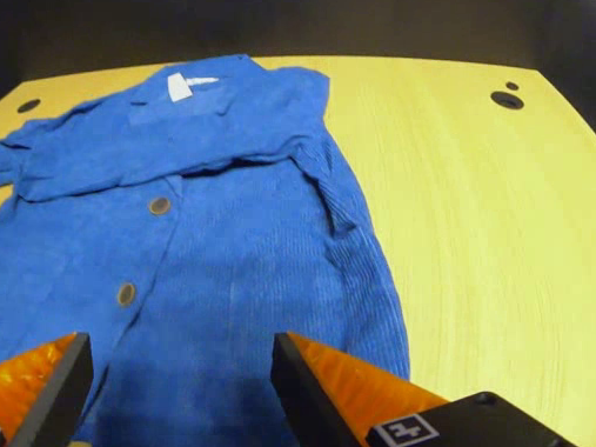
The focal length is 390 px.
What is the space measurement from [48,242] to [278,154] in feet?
0.885

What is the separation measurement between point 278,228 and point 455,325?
186mm

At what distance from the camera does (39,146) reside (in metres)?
0.430

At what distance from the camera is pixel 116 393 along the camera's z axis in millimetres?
221

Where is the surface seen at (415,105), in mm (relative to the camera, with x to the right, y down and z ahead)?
(179, -179, 498)

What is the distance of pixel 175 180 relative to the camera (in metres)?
0.382

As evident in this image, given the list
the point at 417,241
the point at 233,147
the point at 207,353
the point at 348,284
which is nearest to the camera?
the point at 207,353

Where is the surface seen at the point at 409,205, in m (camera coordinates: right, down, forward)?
(0.114, -0.018, 0.369)

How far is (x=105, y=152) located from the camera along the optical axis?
42.1 centimetres

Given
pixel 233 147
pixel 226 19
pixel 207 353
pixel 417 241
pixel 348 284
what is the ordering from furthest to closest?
pixel 226 19 → pixel 233 147 → pixel 417 241 → pixel 348 284 → pixel 207 353

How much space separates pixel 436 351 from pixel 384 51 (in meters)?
0.552

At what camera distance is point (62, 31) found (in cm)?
53.1

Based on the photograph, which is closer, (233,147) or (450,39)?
(233,147)

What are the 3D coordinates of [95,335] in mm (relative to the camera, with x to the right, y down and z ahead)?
(-150, 105, 252)

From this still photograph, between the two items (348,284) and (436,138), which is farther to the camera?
(436,138)

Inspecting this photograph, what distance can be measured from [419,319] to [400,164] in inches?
7.95

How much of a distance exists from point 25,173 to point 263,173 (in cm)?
31.0

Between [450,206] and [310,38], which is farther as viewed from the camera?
[310,38]

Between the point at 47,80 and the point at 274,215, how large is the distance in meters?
0.685

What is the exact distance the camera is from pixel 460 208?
36.6cm

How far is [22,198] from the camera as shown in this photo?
0.365 meters

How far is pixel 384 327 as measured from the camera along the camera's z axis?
0.810 ft

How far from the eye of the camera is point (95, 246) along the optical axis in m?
0.321
